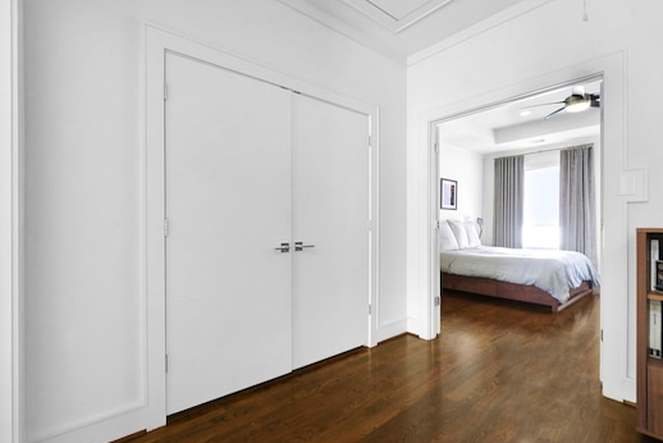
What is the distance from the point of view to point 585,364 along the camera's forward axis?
2.54m

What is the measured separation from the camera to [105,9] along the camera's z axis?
1666mm

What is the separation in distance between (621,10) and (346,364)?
290 centimetres

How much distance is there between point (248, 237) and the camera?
7.07 feet

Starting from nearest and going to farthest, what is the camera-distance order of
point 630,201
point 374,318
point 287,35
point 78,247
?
point 78,247 → point 630,201 → point 287,35 → point 374,318

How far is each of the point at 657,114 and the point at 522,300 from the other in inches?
115

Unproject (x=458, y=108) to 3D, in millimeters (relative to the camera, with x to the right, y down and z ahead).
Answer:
(1065, -947, 2872)

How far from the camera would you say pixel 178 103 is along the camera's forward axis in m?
1.88

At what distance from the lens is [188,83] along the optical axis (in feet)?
6.31

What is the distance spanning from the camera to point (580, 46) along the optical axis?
2226mm

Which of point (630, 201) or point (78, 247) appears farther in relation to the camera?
point (630, 201)

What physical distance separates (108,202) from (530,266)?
4.43 meters

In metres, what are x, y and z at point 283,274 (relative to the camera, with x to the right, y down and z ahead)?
(-0.34, 0.37, 2.33)

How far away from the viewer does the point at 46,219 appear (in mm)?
1490

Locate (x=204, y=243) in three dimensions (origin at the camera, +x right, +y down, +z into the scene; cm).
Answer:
(-75, 13, 196)

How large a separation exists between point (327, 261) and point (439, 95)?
1789 millimetres

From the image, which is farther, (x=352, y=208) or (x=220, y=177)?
(x=352, y=208)

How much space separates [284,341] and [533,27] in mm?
2834

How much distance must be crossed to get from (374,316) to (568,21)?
8.34 feet

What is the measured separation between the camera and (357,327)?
2826 mm

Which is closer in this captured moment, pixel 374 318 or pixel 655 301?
pixel 655 301

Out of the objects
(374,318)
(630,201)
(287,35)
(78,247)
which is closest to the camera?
(78,247)

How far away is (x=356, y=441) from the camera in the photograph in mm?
1647
